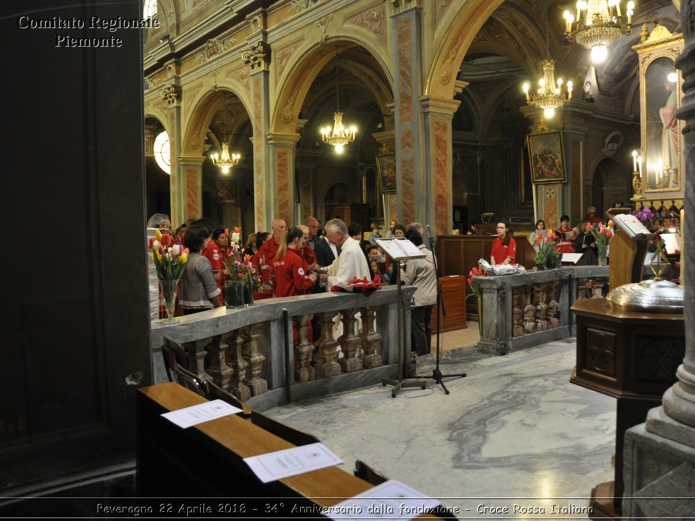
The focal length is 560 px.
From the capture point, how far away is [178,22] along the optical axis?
18519mm

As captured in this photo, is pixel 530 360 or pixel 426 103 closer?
pixel 530 360

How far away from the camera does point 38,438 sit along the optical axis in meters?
2.30

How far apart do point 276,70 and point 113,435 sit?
1301 centimetres

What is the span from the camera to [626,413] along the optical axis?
290 centimetres

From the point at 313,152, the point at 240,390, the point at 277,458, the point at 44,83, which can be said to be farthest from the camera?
the point at 313,152

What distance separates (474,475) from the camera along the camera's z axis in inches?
131

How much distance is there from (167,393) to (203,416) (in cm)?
39

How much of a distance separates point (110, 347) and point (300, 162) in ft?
70.3

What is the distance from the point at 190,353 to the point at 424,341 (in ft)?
10.5

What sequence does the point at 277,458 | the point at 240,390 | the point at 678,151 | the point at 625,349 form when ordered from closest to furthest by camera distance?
the point at 277,458 < the point at 625,349 < the point at 240,390 < the point at 678,151

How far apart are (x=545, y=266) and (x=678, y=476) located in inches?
229

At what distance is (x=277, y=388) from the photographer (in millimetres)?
4823

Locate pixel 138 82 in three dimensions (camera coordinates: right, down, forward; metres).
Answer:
(-0.94, -0.80, 2.52)

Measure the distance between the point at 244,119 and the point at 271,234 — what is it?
16.8m

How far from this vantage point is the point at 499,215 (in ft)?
68.1

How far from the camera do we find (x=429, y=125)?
1031 centimetres

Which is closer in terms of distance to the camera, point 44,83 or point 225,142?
point 44,83

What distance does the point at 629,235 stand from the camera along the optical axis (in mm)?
3670

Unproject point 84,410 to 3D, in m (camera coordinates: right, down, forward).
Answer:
(-1.13, 0.64, 2.40)

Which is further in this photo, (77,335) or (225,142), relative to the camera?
(225,142)

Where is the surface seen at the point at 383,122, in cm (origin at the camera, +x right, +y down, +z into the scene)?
(151, -581, 2366)

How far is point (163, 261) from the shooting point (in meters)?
3.94
